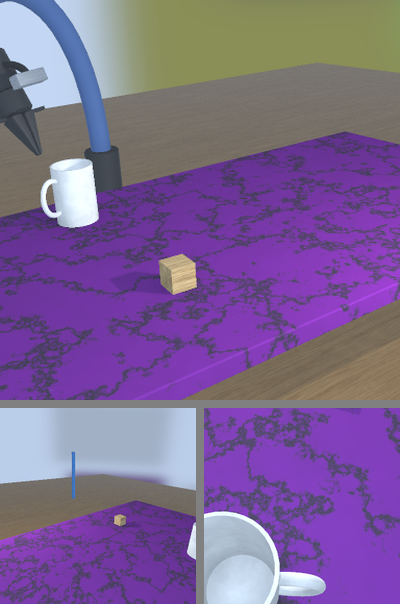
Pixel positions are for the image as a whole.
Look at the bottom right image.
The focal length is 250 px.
[INFO] additional distance the spot at pixel (240, 477) beyond the mug at (224, 576): 5.8 cm
[INFO] the spot at pixel (392, 482) vs the spot at pixel (375, 573) nearer: the spot at pixel (375, 573)
[INFO] the spot at pixel (316, 584)/the spot at pixel (342, 516) closer to camera: the spot at pixel (316, 584)
[INFO] range to the spot at pixel (361, 488): 31.4 cm
[INFO] lens-to-spot at pixel (329, 504) distance: 30.1 cm
